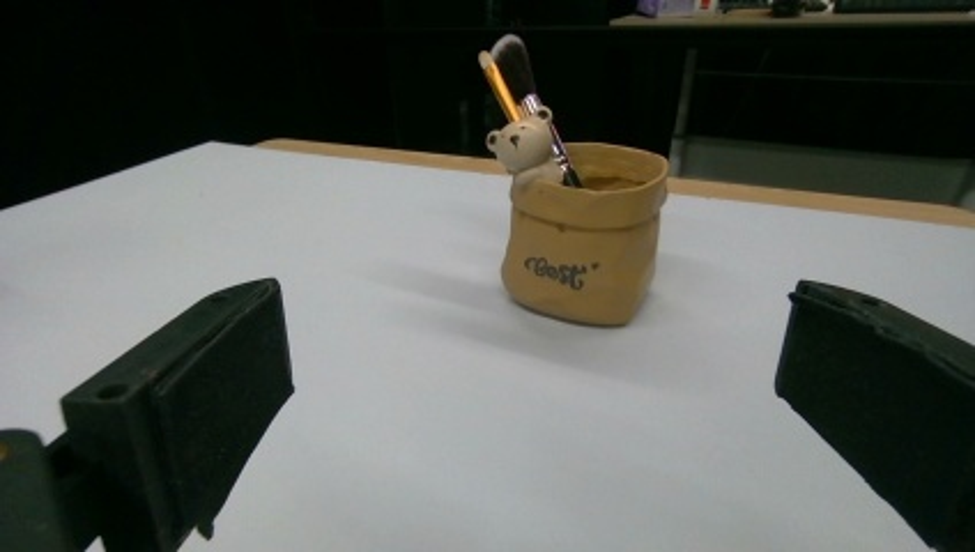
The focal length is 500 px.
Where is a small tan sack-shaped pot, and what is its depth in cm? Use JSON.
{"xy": [580, 258], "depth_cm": 24.0}
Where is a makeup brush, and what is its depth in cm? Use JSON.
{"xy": [509, 51], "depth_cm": 26.2}
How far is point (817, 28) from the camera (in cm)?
88.0
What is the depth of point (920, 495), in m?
0.069
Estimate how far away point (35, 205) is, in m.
0.473
